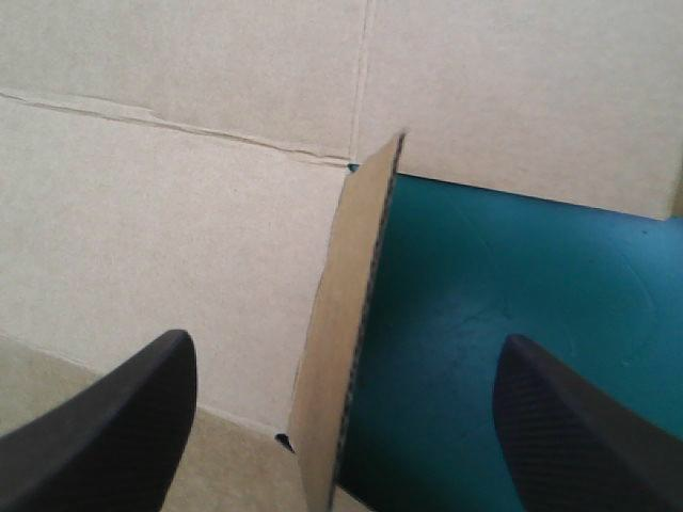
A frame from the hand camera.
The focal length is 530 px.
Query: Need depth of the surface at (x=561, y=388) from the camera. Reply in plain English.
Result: Along the camera's viewing axis, the surface at (x=561, y=388) is 9.4 centimeters out.
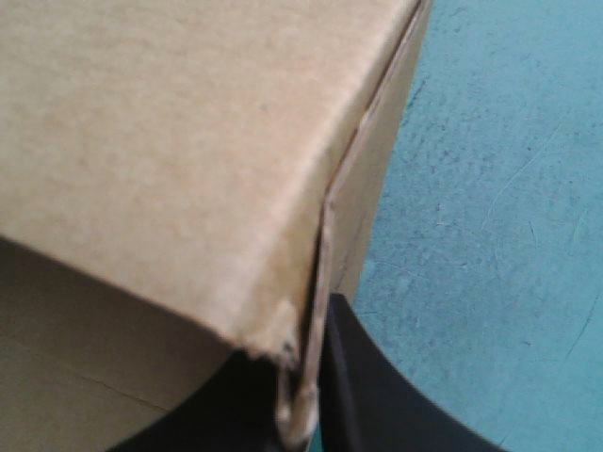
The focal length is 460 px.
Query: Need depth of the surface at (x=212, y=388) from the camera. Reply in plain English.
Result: Along the camera's viewing axis, the surface at (x=212, y=388) is 7.6 centimeters out.
